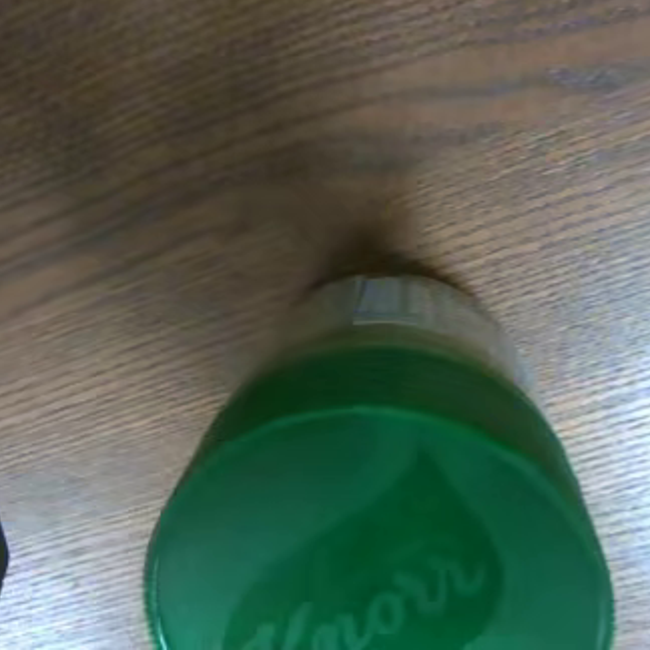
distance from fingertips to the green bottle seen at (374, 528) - 1cm
